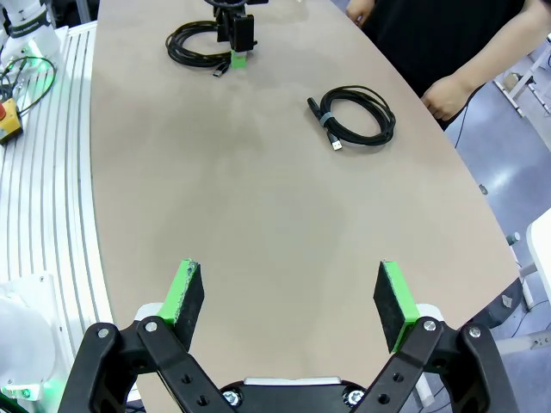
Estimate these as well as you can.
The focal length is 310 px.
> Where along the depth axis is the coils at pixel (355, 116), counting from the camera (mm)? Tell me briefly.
The depth of the coils at pixel (355, 116) is 498 millimetres.
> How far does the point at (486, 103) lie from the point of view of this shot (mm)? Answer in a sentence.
The range from the camera to the point at (486, 103) is 2231 millimetres.
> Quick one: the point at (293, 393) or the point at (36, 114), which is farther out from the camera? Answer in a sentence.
For the point at (36, 114) versus the point at (293, 393), the deeper object is the point at (36, 114).
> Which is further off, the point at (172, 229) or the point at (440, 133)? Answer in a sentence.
In terms of distance to the camera, between the point at (172, 229) and the point at (440, 133) the larger belongs to the point at (440, 133).
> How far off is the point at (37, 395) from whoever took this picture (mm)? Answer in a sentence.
The camera is separated from the point at (37, 395) by 319 millimetres.
